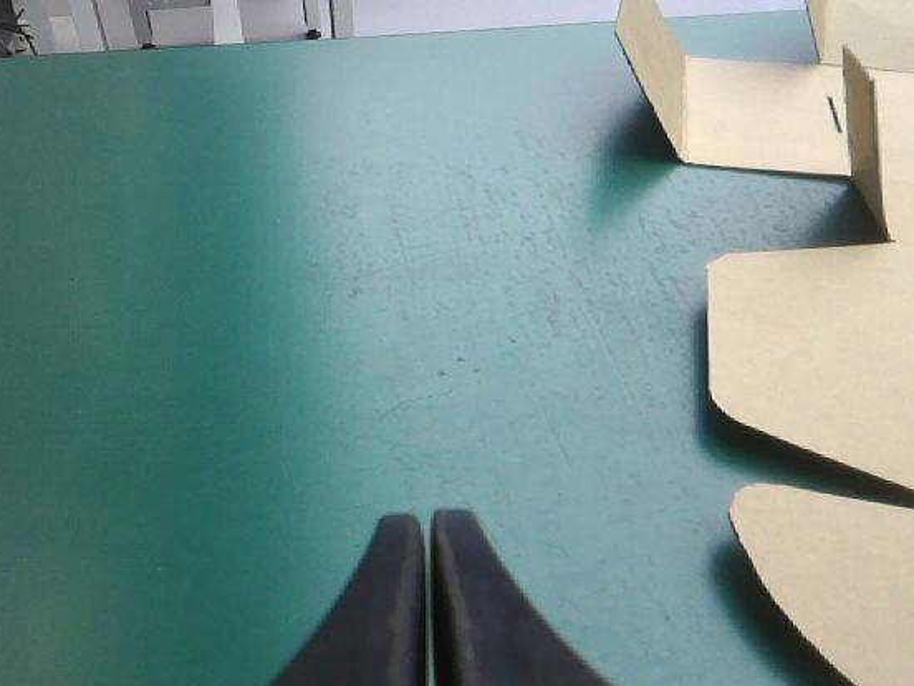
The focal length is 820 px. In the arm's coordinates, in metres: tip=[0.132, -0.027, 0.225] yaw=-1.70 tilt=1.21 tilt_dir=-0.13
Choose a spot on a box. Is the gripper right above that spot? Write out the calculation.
Box: pixel (840, 381)
Spot straight below the gripper: below the image
Gap right in the image ≈ 0.201 m
Gap up in the image ≈ 0.213 m
Image right, in the arm's axes = (cos(yaw), sin(yaw)) = (cos(-1.70), sin(-1.70)) = (-0.129, -0.992)
Image up, in the arm's axes = (-sin(yaw), cos(yaw)) = (0.992, -0.129)
Move = gap right × image right + gap up × image up = 0.201 × (-0.129, -0.992) + 0.213 × (0.992, -0.129) = (0.185, -0.227) m
New position = tip + move = (0.132, -0.027) + (0.185, -0.227) = (0.317, -0.254) m
Length of the move = √(0.185² + (-0.227)²) = 0.293 m
Lined up (within 0.02 m)? 0.293 ≥ 0.02, so no
